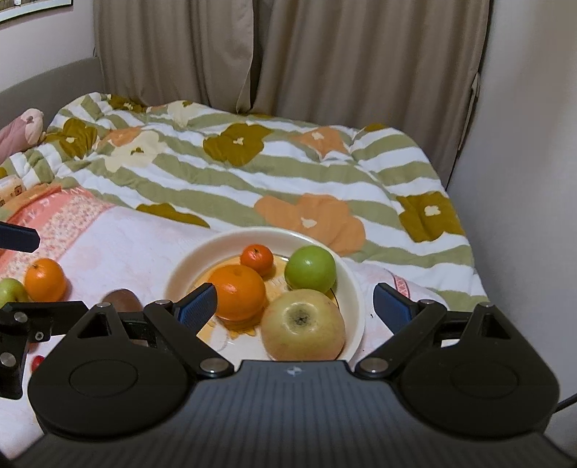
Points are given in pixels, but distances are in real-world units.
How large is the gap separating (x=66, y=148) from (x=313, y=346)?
1.206 metres

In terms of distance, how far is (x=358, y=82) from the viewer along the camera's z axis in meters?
1.073

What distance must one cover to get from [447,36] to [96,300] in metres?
1.413

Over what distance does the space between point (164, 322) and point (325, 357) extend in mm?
156

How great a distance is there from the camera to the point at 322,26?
3.033 feet

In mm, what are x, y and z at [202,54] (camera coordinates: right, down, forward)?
(-420, -862, 1058)

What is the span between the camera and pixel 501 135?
727mm

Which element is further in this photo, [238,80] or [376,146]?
[238,80]

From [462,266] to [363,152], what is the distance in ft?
2.026

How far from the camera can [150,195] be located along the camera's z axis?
0.723m

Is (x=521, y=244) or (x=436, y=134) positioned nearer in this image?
(x=521, y=244)

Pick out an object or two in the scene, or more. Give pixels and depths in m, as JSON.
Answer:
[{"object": "small mandarin", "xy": [256, 259], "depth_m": 0.288}, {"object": "green apple", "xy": [310, 269], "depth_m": 0.262}, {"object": "yellow apple", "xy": [303, 330], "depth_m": 0.198}, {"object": "floral striped quilt", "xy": [253, 162], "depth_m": 0.831}, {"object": "plate", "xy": [356, 290], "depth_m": 0.265}]

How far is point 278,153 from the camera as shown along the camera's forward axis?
825mm

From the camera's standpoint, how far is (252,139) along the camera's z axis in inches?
35.70

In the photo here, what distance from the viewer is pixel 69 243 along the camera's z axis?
30.7 cm

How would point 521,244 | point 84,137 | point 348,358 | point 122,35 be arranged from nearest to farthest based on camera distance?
point 348,358
point 521,244
point 84,137
point 122,35

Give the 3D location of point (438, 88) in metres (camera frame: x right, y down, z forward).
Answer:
(0.684, -0.659, 0.970)

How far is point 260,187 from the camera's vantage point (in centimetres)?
76.0
